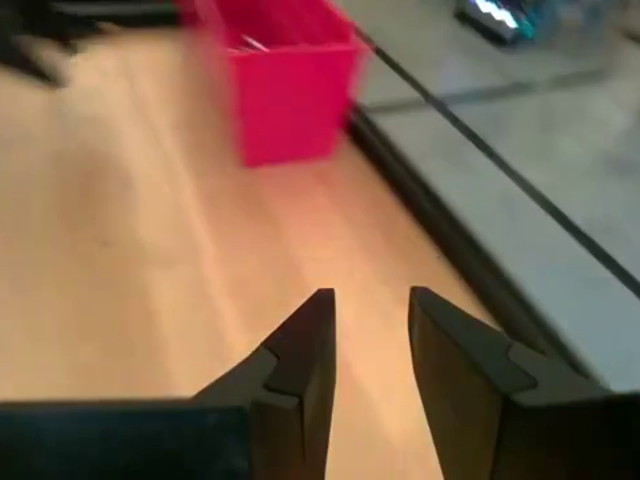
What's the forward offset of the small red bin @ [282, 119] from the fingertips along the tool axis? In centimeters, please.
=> approximately 23.6 cm
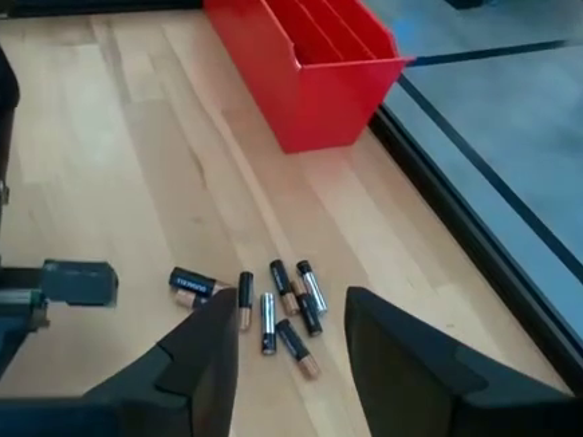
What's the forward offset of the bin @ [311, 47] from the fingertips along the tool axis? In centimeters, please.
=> approximately 42.6 cm
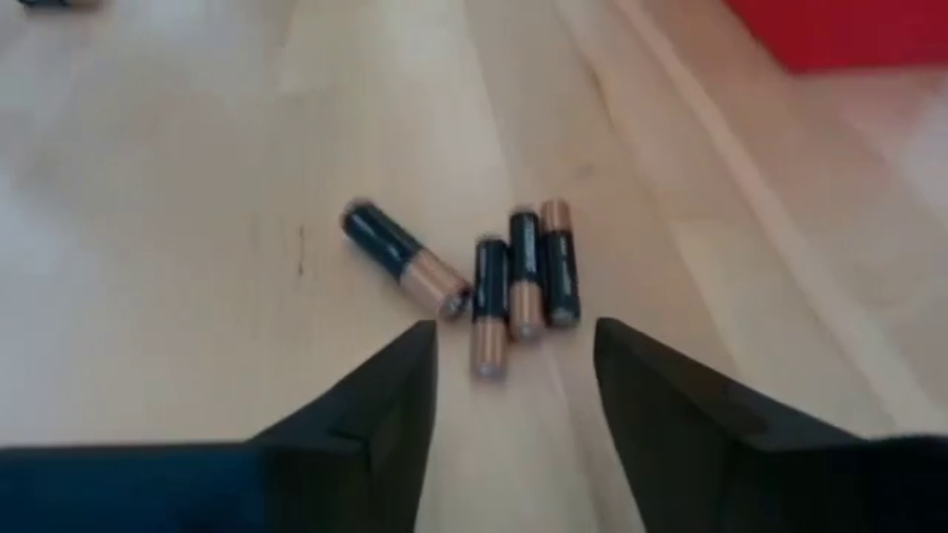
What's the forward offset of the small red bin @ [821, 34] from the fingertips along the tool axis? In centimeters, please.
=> approximately 12.2 cm
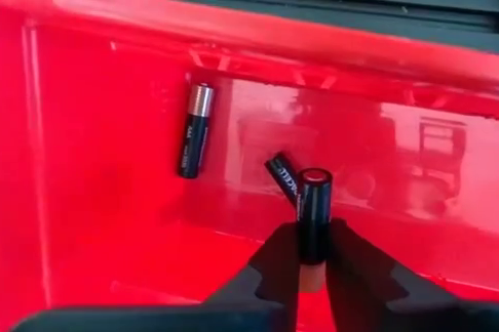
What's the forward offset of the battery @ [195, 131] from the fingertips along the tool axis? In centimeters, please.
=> approximately 5.6 cm
